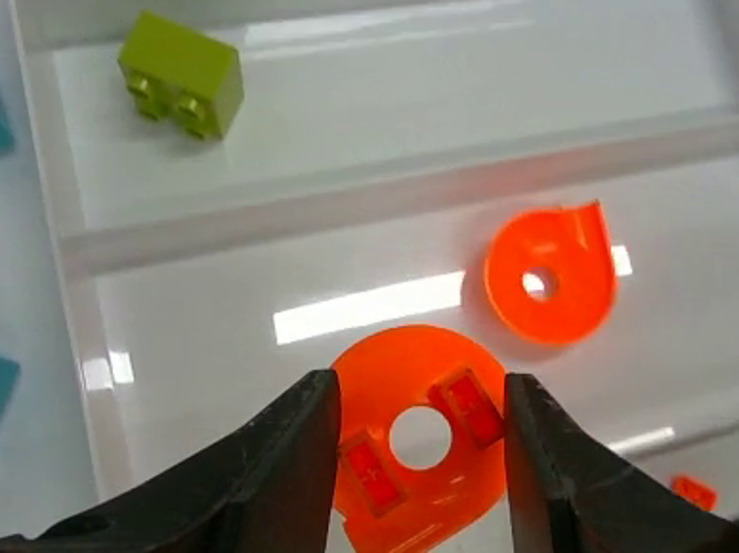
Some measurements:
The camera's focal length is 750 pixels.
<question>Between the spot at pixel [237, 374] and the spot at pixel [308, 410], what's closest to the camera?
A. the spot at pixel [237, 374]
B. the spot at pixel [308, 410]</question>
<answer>B.</answer>
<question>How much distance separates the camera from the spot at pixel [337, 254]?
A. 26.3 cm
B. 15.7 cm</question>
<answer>A.</answer>
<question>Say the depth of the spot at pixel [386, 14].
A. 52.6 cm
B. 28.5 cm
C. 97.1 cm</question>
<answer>B.</answer>
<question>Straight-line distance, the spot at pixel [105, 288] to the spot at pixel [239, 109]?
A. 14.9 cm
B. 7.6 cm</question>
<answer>B.</answer>
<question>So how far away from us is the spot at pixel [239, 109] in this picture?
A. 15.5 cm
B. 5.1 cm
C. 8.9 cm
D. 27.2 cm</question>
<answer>D.</answer>
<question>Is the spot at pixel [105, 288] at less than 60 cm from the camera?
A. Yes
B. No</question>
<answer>A.</answer>
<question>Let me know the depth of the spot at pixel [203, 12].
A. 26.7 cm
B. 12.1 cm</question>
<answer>A.</answer>
